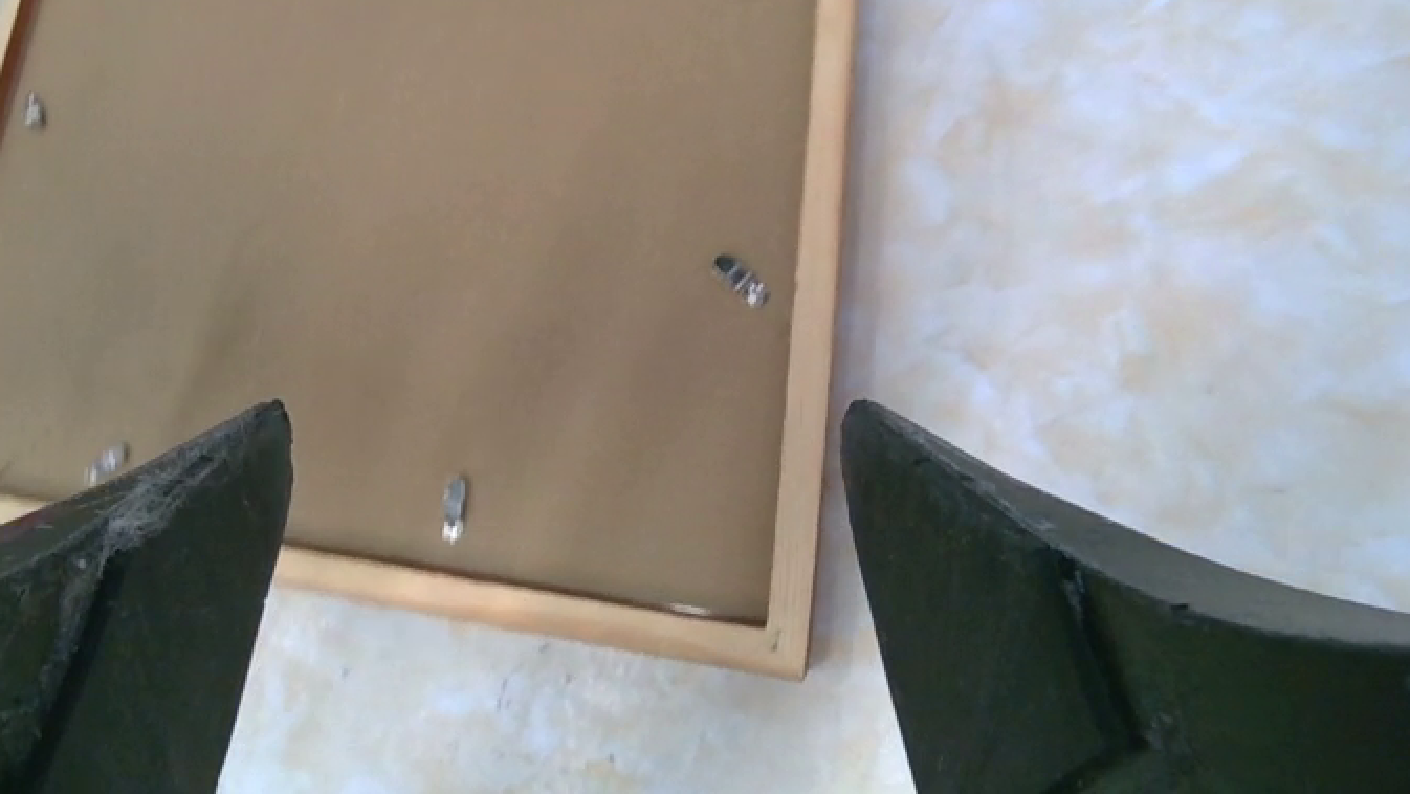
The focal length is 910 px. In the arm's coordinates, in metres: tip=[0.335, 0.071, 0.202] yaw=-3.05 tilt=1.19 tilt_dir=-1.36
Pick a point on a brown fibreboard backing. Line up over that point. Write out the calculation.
Brown fibreboard backing: at (409, 153)
Going straight down, the gripper lands at: (723, 506)
Error right in the image ≈ -0.126 m
Error up in the image ≈ 0.149 m
Image right, in the arm's axes = (cos(yaw), sin(yaw)) = (cos(-3.05), sin(-3.05)) = (-0.996, -0.091)
Image up, in the arm's axes = (-sin(yaw), cos(yaw)) = (0.091, -0.996)
Move = error right · image right + error up · image up = -0.126 · (-0.996, -0.091) + 0.149 · (0.091, -0.996) = (0.139, -0.137) m
Target = tip + move = (0.335, 0.071) + (0.139, -0.137) = (0.474, -0.066) m
Distance to move = √(0.139² + (-0.137)²) = 0.195 m
Lined up already (within 0.02 m)? 0.195 ≥ 0.02, so no
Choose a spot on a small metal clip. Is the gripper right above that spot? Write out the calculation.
Small metal clip: at (457, 484)
Going straight down, the gripper lands at: (723, 506)
Error right in the image ≈ -0.100 m
Error up in the image ≈ 0.009 m
Image right, in the arm's axes = (cos(yaw), sin(yaw)) = (cos(-3.05), sin(-3.05)) = (-0.996, -0.091)
Image up, in the arm's axes = (-sin(yaw), cos(yaw)) = (0.091, -0.996)
Move = error right · image right + error up · image up = -0.100 · (-0.996, -0.091) + 0.009 · (0.091, -0.996) = (0.100, 0.000) m
Target = tip + move = (0.335, 0.071) + (0.100, 0.000) = (0.435, 0.071) m
Distance to move = √(0.100² + 0.000²) = 0.100 m
Lined up (within 0.02 m)? 0.100 ≥ 0.02, so no
